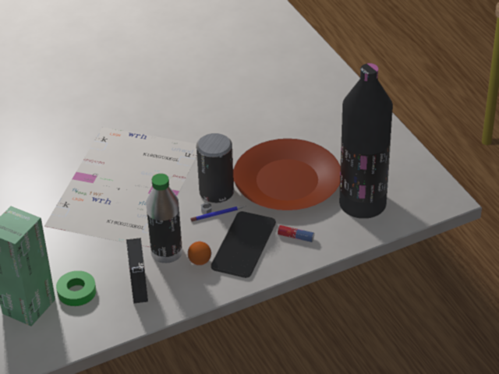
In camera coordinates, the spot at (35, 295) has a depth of 222 centimeters.
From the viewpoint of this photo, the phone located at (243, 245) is 237 centimeters away.
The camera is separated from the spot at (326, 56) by 280 centimeters.
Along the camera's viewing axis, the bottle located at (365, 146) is 231 centimeters out.
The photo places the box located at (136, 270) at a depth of 222 centimeters.
